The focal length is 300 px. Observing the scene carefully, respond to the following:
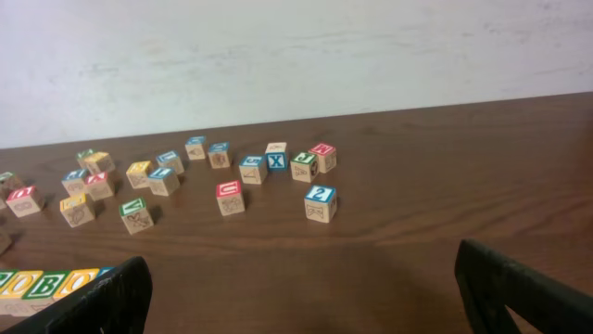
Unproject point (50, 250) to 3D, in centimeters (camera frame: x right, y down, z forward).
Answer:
(-29.9, 10.5, 36.6)

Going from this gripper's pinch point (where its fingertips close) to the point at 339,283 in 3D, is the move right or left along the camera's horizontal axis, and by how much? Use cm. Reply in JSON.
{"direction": "right", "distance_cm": 4.3}

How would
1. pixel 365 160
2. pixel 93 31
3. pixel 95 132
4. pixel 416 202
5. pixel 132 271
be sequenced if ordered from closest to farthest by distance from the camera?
1. pixel 132 271
2. pixel 416 202
3. pixel 365 160
4. pixel 93 31
5. pixel 95 132

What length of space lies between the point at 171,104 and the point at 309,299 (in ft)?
1.633

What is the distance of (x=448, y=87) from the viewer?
575 millimetres

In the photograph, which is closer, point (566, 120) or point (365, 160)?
point (365, 160)

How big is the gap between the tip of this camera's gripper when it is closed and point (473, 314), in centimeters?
5.2

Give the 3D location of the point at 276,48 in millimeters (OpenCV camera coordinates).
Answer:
(-31, -214, 550)

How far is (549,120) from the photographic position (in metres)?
0.496

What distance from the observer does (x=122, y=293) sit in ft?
0.250

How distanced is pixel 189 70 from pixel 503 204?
0.549m

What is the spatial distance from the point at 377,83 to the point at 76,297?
0.582 metres

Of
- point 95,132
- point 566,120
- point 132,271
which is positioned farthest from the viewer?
point 95,132

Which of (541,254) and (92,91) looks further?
(92,91)

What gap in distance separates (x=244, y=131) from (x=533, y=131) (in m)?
0.497

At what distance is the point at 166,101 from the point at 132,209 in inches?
12.25

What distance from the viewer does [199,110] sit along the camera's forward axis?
621 mm

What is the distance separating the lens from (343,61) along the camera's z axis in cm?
55.7

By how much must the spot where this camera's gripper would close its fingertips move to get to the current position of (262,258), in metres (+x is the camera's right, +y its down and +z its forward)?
(-0.032, 0.063, 0.223)

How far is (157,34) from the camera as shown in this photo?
1.790ft

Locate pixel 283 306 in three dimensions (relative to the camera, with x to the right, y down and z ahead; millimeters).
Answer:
(-9, 126, 268)

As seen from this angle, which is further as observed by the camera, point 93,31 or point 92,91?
point 92,91

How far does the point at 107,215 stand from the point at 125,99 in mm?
297

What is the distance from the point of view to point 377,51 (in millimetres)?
545

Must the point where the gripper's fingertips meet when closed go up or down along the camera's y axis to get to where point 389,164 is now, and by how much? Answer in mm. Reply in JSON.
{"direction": "up", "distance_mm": 36}

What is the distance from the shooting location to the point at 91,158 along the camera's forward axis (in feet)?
1.663

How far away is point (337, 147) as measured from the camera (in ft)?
1.646
